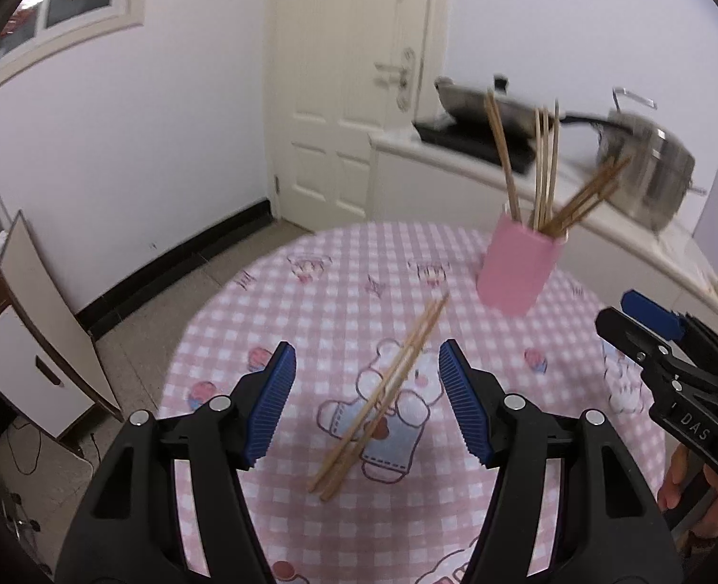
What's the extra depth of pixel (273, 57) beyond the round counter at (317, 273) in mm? 752 mm.
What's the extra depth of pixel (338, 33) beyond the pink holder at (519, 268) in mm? 600 mm.
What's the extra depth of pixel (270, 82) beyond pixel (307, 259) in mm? 847 mm.
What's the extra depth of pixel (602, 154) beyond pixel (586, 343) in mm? 177 mm.
